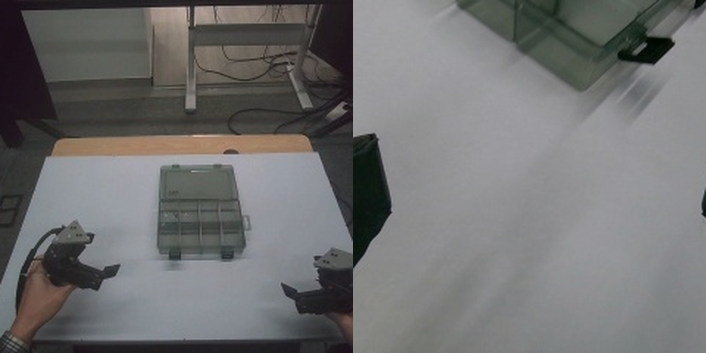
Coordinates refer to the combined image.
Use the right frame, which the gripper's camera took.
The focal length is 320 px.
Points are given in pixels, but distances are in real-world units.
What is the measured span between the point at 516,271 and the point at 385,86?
0.478ft

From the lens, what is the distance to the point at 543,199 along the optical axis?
0.601ft

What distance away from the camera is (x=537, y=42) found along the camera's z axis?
21.3 cm

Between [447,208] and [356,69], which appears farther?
[356,69]

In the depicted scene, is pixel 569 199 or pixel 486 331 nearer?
pixel 486 331

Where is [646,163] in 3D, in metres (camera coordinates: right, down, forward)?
(0.074, -0.008, 0.201)

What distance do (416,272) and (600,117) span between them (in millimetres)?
147

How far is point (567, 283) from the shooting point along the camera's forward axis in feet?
0.535

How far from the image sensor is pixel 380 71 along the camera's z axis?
21.2 centimetres

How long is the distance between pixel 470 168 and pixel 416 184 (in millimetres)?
31

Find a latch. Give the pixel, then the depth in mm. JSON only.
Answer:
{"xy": [646, 50], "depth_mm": 202}

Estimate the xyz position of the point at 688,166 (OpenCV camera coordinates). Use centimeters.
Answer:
(10.2, -0.6, 20.3)

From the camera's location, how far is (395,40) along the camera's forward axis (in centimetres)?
22.6

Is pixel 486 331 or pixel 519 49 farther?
pixel 519 49

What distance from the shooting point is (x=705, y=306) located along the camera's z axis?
165 mm

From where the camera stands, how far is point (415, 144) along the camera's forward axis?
0.625 ft

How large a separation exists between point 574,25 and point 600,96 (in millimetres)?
65

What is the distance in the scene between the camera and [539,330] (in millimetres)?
152
